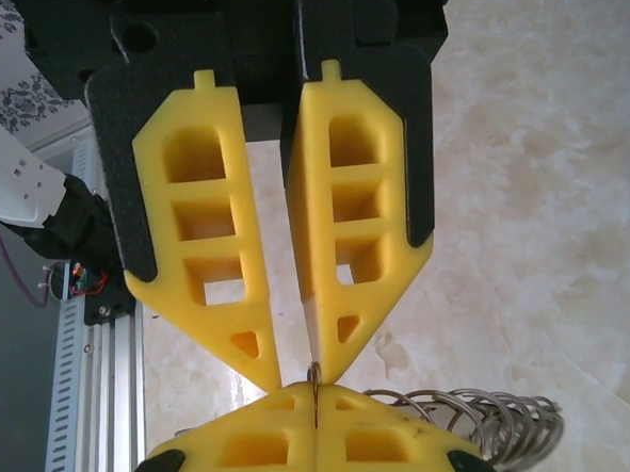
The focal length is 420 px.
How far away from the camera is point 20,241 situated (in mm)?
652

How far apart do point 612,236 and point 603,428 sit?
0.569 ft

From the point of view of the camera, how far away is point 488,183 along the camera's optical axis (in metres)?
0.454

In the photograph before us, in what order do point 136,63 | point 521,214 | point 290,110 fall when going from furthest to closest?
1. point 521,214
2. point 290,110
3. point 136,63

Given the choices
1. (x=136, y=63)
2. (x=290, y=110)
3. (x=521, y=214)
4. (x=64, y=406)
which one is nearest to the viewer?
(x=136, y=63)

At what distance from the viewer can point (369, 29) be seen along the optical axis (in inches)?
3.31

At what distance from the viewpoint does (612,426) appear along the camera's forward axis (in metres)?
0.323

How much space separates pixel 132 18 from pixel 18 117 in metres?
0.814

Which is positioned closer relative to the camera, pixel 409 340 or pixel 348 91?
pixel 348 91

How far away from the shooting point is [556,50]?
19.94 inches

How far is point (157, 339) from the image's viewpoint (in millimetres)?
493

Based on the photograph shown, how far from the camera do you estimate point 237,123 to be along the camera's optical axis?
3.20 inches

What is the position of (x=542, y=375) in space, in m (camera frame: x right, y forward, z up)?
(0.195, 0.355, -0.120)

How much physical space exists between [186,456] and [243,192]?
4.7cm

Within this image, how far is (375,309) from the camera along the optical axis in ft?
0.295

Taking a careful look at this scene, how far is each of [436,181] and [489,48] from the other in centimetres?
21.1

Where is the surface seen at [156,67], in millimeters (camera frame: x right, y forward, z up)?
(-30, 78, 31)

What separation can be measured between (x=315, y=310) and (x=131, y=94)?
0.056m

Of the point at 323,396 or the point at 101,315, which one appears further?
the point at 101,315

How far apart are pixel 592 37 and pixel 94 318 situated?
2.299 ft

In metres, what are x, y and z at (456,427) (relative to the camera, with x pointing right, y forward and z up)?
(0.118, 0.343, -0.160)

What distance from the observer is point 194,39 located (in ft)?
0.263

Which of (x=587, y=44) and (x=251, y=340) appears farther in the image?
(x=587, y=44)
